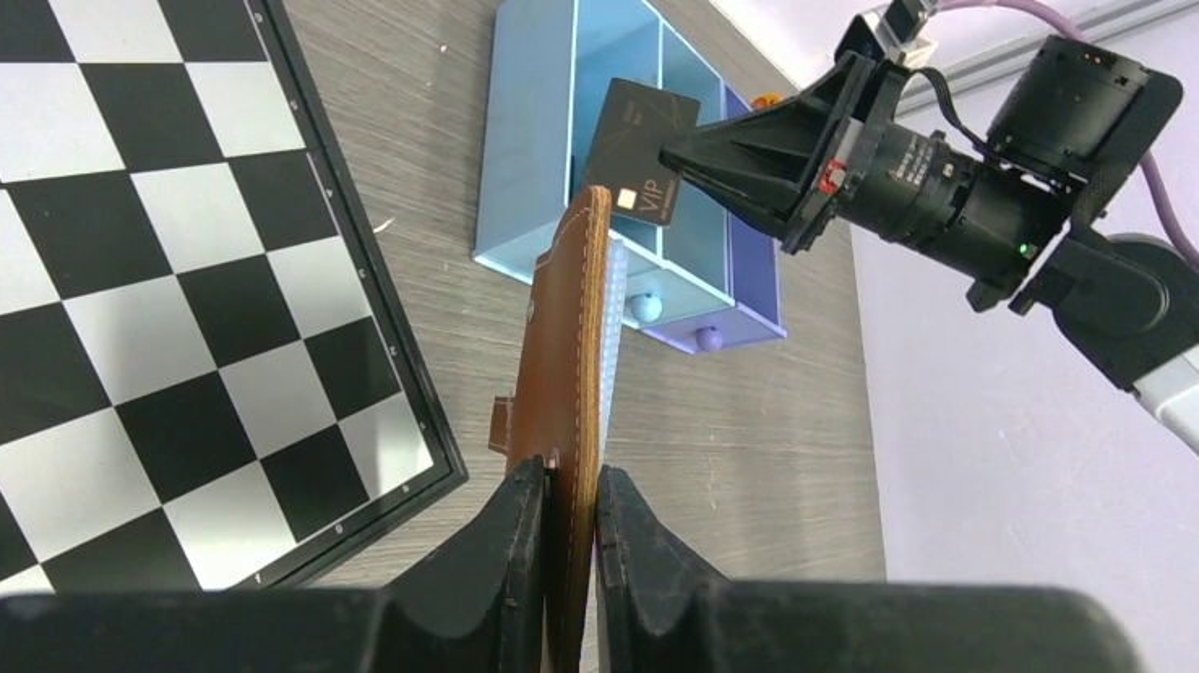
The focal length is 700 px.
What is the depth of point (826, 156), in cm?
35.6
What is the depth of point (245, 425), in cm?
25.1
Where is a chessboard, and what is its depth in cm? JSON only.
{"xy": [135, 244], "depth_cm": 23.2}
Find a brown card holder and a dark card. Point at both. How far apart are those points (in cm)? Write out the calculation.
Brown card holder: pixel (578, 373), depth ≈ 12.1 cm
Dark card: pixel (641, 150), depth ≈ 39.0 cm
Gap across the image ≈ 13.6 cm
Depth gap = 39.0 − 12.1 = 26.9 cm
Total distance = √(gap across the image² + depth gap²) = √(13.6² + 26.9²) = 30.1 cm
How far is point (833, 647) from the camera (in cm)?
3.2
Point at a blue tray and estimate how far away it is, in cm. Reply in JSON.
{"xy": [516, 148], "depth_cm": 36.7}
